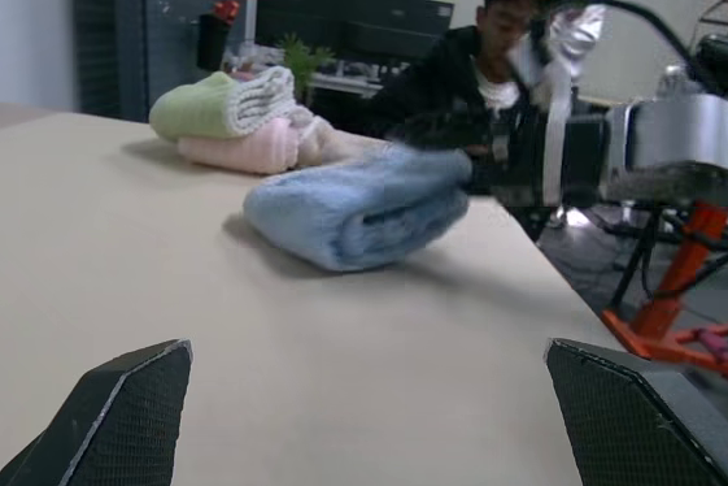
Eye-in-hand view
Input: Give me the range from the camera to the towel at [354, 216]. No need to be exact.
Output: 345 millimeters.
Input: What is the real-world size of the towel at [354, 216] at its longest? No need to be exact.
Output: 144 millimeters.
